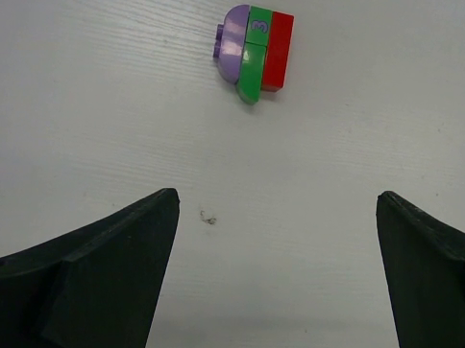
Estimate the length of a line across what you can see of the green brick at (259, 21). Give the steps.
Actual span ~ 3.2 cm
Endpoints: (256, 44), (262, 8)
Apparent span = sqrt((262 - 256)**2 + (44 - 8)**2) = 36 px
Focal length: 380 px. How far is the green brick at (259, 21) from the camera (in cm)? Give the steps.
Depth = focal length * actual span / apparent span = 380 * 3.2 / 36 = 33.8 cm
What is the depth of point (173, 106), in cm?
32.8
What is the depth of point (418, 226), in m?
0.103
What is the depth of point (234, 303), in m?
0.345
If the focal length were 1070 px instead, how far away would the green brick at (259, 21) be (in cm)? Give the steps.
Depth = focal length * actual span / apparent span = 1070 * 3.2 / 36 = 95.1 cm
